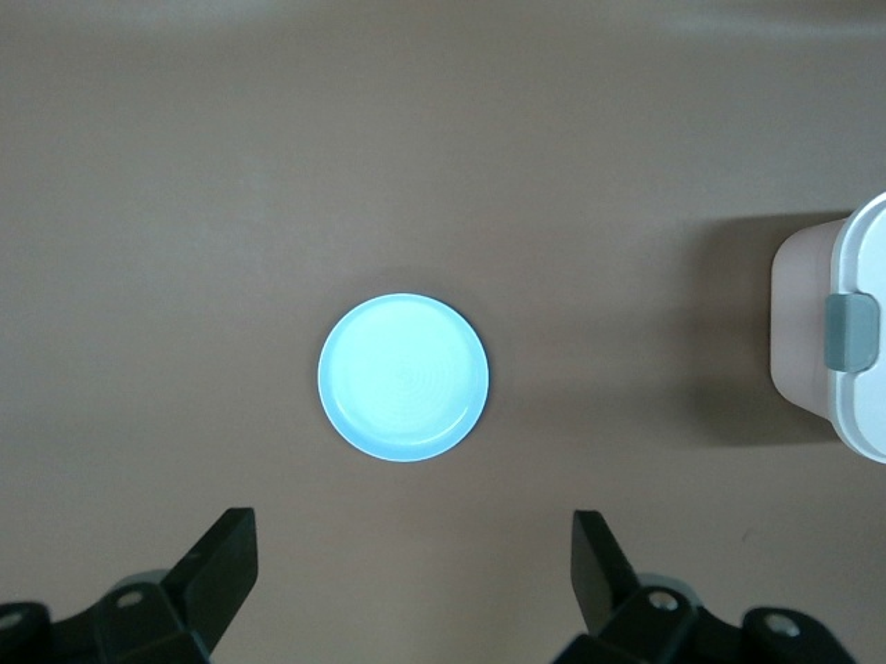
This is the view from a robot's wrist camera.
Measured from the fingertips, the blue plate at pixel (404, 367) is 43.4 cm away.
